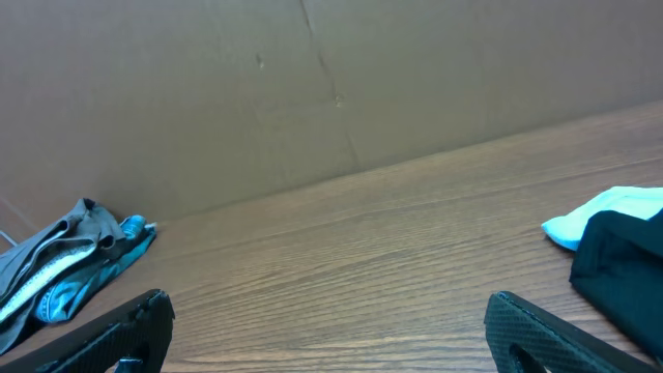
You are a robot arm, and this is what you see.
From the viewpoint of this photo, the brown cardboard wall at column 310, row 93 is 59.8 cm away.
The camera is separated from the surface at column 343, row 306 by 35.8 cm.
From the lens, the surface at column 153, row 31 is about 57.1 cm away.
The surface at column 642, row 145 sits 44.0 cm from the camera.
The distance from the camera to the surface at column 48, row 185 comes out to 75.7 cm.
The brown cardboard wall at column 310, row 93 and the surface at column 387, row 331 sit about 42.3 cm from each other.
